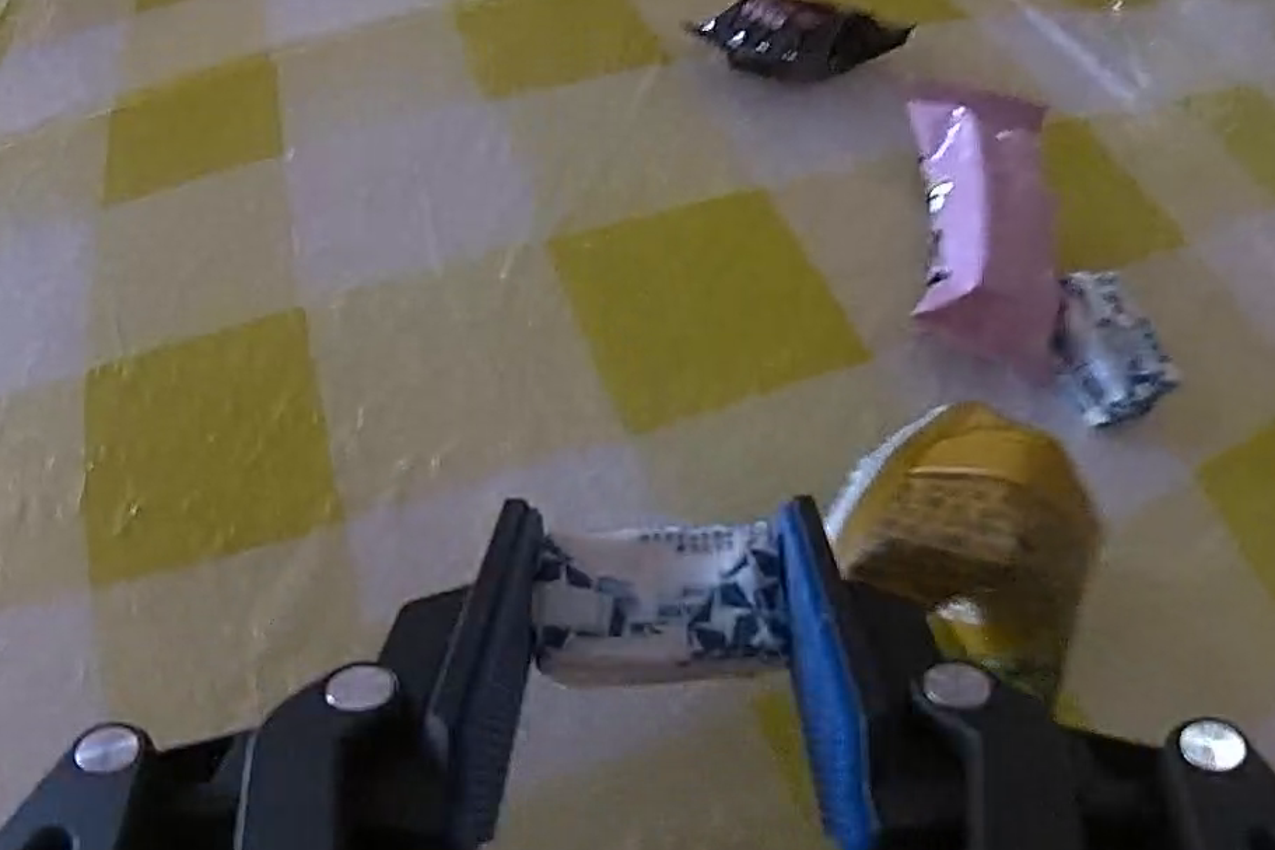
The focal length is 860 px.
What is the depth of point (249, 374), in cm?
17.0
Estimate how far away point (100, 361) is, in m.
0.169
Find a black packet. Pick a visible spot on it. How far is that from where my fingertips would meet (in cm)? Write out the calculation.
Where the fingertips would meet: at (661, 539), depth: about 13.1 cm
Black packet: at (771, 34), depth: about 22.9 cm
Ahead = object depth - fingertip depth = 22.9 - 13.1 = 9.8 cm
Right of the fingertips: about 3.0 cm
Down from the fingertips: about -11.2 cm
Straight-line distance = sqrt(ahead^2 + right^2 + down^2) = sqrt(9.8^2 + 3.0^2 + (-11.2)^2) = 15.2 cm
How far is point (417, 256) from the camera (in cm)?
19.4
